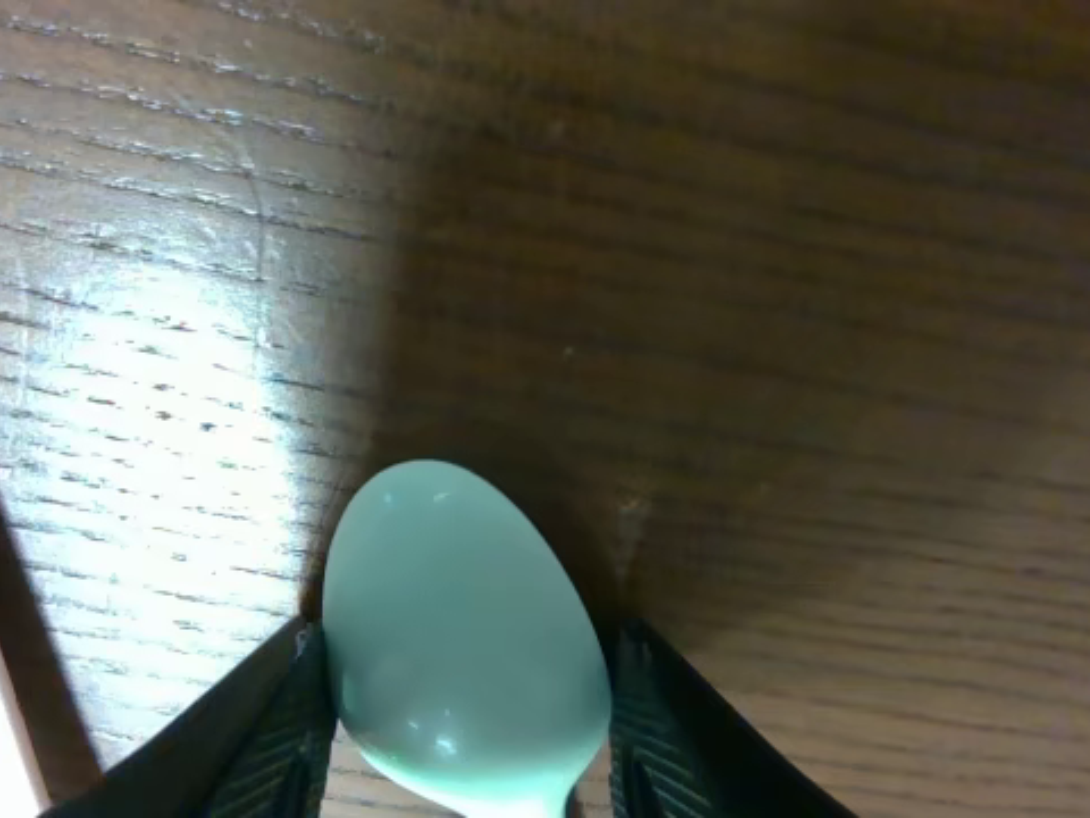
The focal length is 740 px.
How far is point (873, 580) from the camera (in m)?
0.09
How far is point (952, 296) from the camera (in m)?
0.08
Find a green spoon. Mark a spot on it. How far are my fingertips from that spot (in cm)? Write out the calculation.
Where the fingertips would meet: pixel (461, 676), depth ≈ 9.5 cm
Green spoon: pixel (466, 666), depth ≈ 8.5 cm
Ahead = object depth − fingertip depth = 8.5 − 9.5 = -1.0 cm
Right of the fingertips ≈ 0.1 cm
Down from the fingertips ≈ -0.5 cm
Total distance = √(ahead² + right² + down²) = √((-1.0)² + 0.1² + (-0.5)²) = 1.1 cm
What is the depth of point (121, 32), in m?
0.07
